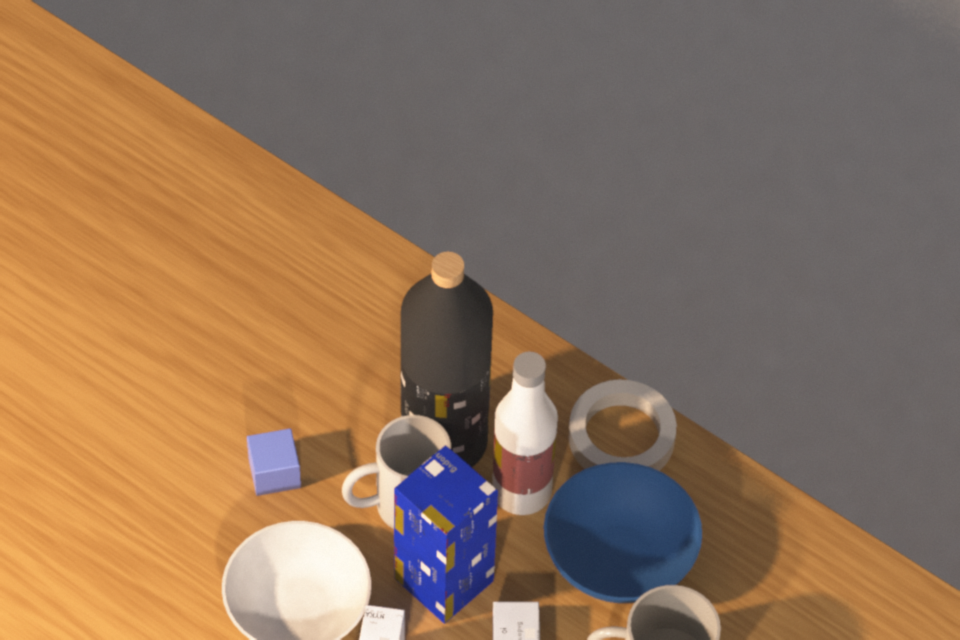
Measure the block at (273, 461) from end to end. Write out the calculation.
Physical size ~ 6.0 cm
Endpoints: (268, 432), (279, 491)
Size in pixels = sqrt((279 - 268)**2 + (491 - 432)**2) = 60 px
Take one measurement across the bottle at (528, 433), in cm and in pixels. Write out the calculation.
Physical size ~ 5.8 cm
Endpoints: (495, 431), (555, 435)
Size in pixels = sqrt((555 - 495)**2 + (435 - 431)**2) = 60 px
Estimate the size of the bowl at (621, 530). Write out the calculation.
Physical size ~ 15.1 cm
Endpoints: (552, 560), (692, 500)
Size in pixels = sqrt((692 - 552)**2 + (560 - 500)**2) = 152 px
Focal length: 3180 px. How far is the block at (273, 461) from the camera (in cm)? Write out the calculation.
Distance = focal length * physical size / size in pixels = 3180 * 6.0 / 60 = 318.0 cm
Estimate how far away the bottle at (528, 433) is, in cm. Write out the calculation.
Distance = focal length * physical size / size in pixels = 3180 * 5.8 / 60 = 307.4 cm
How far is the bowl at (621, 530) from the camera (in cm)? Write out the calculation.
Distance = focal length * physical size / size in pixels = 3180 * 15.1 / 152 = 315.9 cm
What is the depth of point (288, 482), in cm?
315.7
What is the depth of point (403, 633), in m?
3.029
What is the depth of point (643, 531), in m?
3.148
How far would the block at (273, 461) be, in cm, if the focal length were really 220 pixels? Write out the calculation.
Distance = focal length * physical size / size in pixels = 220 * 6.0 / 60 = 22.0 cm
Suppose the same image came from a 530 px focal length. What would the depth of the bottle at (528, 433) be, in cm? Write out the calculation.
Distance = focal length * physical size / size in pixels = 530 * 5.8 / 60 = 51.2 cm
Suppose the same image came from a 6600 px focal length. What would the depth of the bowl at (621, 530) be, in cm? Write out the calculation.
Distance = focal length * physical size / size in pixels = 6600 * 15.1 / 152 = 655.7 cm
